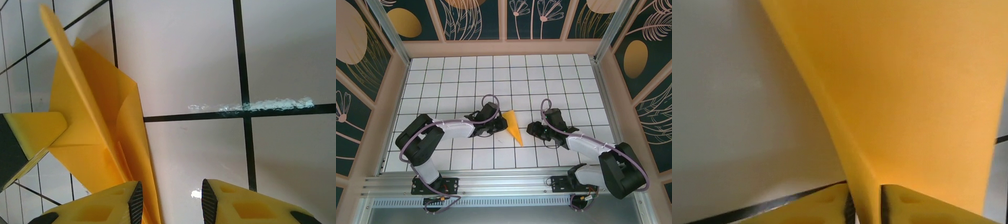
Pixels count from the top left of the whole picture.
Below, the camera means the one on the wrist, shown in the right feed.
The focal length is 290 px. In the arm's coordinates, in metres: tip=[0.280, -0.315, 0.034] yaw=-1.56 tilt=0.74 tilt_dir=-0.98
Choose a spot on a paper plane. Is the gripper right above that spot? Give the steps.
Paper plane: pixel (923, 77)
Spot straight below the gripper: (830, 174)
Error right in the picture ≈ 0.018 m
Error up in the picture ≈ 0.040 m
Picture right, in the arm's axes = (cos(yaw), sin(yaw)) = (cos(-1.56), sin(-1.56)) = (0.011, -1.000)
Picture up, in the arm's axes = (-sin(yaw), cos(yaw)) = (1.000, 0.011)
Move = error right × picture right + error up × picture up = 0.018 × (0.011, -1.000) + 0.040 × (1.000, 0.011) = (0.040, -0.018) m
New position = tip + move = (0.280, -0.315) + (0.040, -0.018) = (0.320, -0.333) m
Distance to move = √(0.040² + (-0.018)²) = 0.044 m
Lined up (within 0.02 m)? 0.044 ≥ 0.02, so no
